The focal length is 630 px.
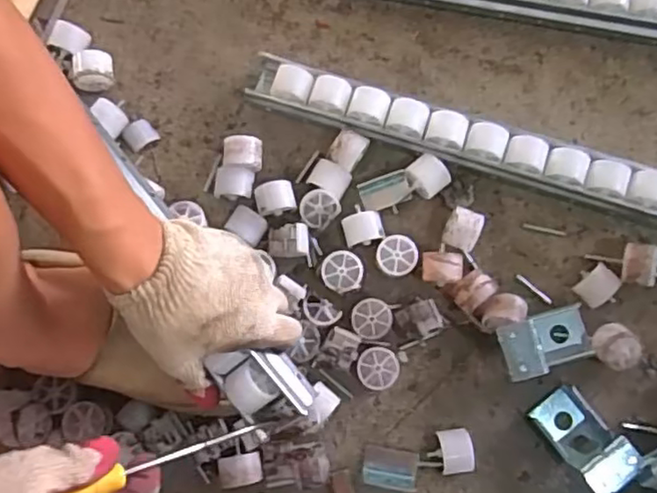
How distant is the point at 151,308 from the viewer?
40.5 centimetres

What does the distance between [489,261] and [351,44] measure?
0.803 feet

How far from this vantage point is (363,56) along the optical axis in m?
0.603

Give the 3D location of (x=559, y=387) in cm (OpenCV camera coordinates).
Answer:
(19.4, 11.9, 53.5)

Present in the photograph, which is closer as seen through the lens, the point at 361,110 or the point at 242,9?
the point at 361,110

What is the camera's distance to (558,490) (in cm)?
53.1

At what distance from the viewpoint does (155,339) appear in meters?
0.423

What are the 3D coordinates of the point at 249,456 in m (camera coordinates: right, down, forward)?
(-0.064, 0.169, 0.510)

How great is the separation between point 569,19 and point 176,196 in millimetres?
405

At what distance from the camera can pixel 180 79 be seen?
60.1 cm

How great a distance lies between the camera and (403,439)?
538 mm

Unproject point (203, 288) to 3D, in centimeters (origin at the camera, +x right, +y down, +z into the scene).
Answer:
(-8.4, 2.8, 42.5)

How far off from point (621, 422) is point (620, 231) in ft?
0.543

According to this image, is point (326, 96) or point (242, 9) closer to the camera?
point (326, 96)

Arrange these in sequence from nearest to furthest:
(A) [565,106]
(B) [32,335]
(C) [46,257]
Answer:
(B) [32,335] → (C) [46,257] → (A) [565,106]

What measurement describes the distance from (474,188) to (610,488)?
0.267 metres

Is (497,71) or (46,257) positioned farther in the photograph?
(497,71)

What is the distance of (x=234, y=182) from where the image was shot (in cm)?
56.2

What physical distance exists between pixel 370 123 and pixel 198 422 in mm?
297

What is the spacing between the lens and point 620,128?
0.587 metres

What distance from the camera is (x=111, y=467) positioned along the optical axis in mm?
383

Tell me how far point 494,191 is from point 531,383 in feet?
0.567

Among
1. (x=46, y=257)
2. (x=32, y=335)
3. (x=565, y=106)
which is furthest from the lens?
(x=565, y=106)
